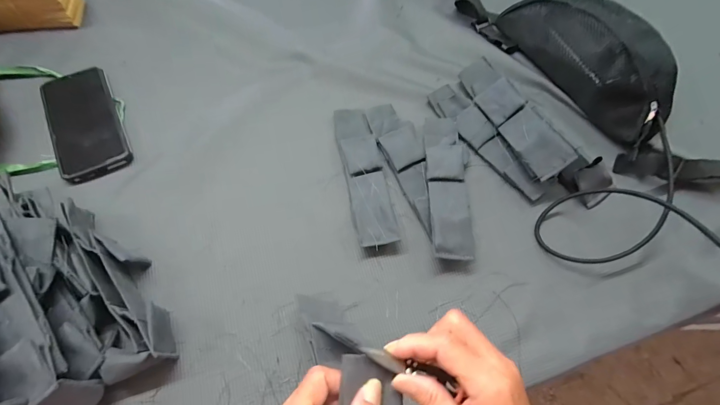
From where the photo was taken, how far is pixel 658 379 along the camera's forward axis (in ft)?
3.681

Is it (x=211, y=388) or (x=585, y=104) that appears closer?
(x=211, y=388)

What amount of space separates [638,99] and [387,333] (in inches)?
17.73

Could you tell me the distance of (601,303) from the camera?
0.399 metres

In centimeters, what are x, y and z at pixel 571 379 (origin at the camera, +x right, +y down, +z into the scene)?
(66.8, 56.0, 110.9)

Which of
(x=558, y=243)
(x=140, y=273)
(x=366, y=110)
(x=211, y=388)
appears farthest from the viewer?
(x=366, y=110)

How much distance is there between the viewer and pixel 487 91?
0.489 metres

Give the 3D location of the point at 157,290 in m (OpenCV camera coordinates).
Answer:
(-0.213, 0.093, 0.369)

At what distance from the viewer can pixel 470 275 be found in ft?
1.310

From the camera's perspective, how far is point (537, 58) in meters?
0.545

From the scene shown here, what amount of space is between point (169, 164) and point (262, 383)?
279 mm

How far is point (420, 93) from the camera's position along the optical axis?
0.508 m

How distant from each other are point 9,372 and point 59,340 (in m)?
0.036

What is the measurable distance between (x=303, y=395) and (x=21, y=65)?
578 millimetres

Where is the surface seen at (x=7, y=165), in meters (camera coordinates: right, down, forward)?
(-0.411, -0.043, 0.409)

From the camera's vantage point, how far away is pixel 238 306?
369mm

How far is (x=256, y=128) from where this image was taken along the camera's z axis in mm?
475

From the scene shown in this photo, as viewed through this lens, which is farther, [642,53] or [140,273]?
[642,53]

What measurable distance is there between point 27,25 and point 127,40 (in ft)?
0.431

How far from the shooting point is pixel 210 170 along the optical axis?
0.438 m

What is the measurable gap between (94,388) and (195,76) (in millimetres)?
401

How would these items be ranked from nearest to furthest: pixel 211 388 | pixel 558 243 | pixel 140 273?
pixel 211 388, pixel 140 273, pixel 558 243

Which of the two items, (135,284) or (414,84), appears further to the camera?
(414,84)
